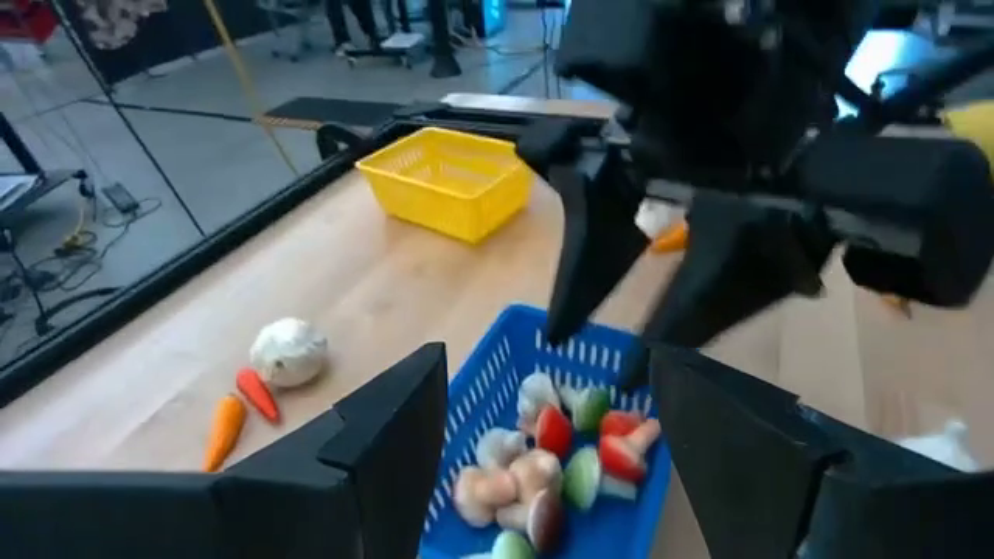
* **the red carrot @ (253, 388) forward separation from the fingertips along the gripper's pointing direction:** 191 mm.
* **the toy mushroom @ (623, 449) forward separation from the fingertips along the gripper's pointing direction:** 117 mm.
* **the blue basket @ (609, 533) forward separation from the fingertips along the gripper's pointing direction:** 94 mm.
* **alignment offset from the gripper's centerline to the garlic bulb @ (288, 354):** Left 149 mm, down 99 mm.
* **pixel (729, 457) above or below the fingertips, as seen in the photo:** Below.
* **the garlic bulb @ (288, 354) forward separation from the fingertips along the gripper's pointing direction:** 194 mm.
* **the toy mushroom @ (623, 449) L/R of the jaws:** Right.
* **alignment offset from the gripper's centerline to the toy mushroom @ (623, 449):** Right 52 mm, down 112 mm.
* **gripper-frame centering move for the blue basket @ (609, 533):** Right 43 mm, down 145 mm.
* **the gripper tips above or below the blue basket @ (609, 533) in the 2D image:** Above.
